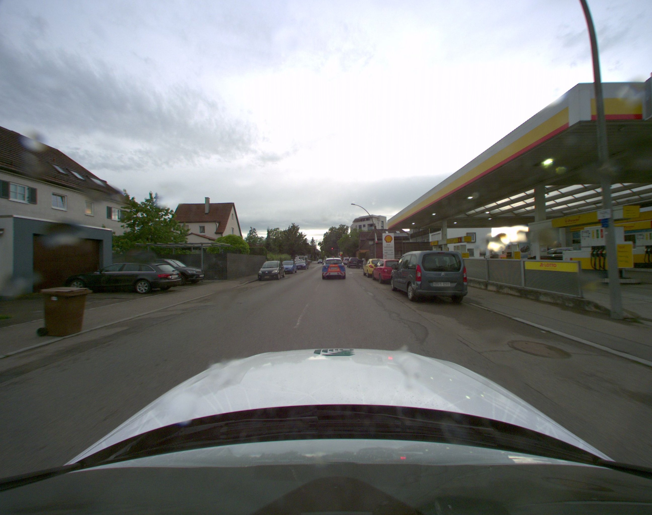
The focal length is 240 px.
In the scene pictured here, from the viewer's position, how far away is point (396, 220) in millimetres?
25534

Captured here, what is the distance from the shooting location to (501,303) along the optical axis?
7741 millimetres

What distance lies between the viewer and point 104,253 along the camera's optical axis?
1393 centimetres

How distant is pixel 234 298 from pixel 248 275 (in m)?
13.2

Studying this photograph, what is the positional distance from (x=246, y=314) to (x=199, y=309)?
236cm

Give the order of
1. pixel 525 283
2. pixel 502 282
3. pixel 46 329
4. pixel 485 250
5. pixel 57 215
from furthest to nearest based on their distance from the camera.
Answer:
pixel 485 250
pixel 57 215
pixel 502 282
pixel 525 283
pixel 46 329

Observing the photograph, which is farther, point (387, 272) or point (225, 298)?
point (387, 272)

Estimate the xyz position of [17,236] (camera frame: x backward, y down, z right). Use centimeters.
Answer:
(-1009, -80, -1295)

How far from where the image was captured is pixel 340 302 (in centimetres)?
836

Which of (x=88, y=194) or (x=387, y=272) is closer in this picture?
(x=387, y=272)

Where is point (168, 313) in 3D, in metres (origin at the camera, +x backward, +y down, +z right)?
(-7.78, 1.81, -5.16)

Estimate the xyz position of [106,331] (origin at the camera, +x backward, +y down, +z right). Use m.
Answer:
(-5.97, 1.82, -5.49)

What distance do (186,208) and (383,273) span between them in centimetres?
3696

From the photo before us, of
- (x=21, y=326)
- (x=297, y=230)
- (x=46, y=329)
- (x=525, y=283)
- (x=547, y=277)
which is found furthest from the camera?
(x=297, y=230)

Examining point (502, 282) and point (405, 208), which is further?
point (405, 208)

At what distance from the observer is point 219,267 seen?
1824 centimetres

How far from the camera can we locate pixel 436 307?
287 inches

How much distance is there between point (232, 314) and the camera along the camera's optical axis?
23.7 ft

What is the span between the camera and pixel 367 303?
318 inches

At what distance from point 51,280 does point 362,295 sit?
14537 mm

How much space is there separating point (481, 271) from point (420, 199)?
9.07 metres

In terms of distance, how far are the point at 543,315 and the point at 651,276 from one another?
34.3ft

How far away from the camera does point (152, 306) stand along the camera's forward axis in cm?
890
